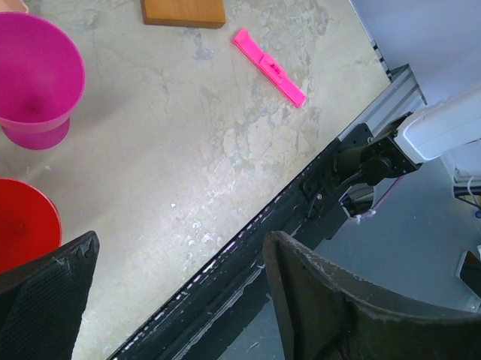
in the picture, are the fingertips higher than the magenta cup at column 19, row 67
No.
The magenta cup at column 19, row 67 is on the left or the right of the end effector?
Hmm, left.
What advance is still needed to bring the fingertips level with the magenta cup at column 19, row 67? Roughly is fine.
19 cm in the pointing direction.
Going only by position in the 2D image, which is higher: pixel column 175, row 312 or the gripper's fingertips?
In the 2D image, the gripper's fingertips appear higher than pixel column 175, row 312.
